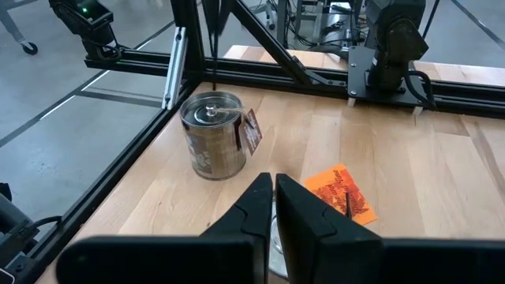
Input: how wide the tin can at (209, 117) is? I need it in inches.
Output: 2.5 in
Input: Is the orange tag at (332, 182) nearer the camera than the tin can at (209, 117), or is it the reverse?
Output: the orange tag
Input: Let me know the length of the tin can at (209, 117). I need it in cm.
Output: 11.2 cm
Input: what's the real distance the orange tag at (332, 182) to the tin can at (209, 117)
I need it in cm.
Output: 15.7 cm
